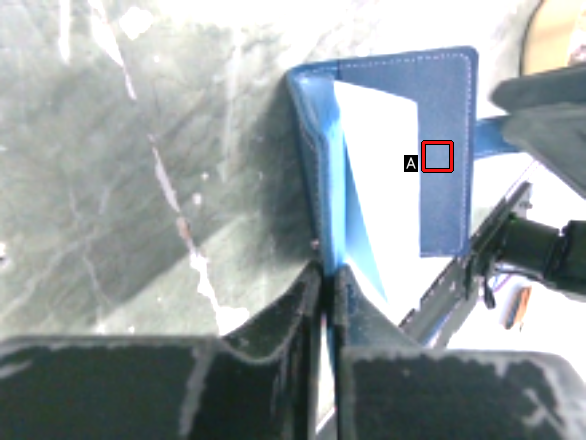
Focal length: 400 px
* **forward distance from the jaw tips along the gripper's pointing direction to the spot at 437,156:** 5.1 cm
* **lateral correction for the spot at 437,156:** right
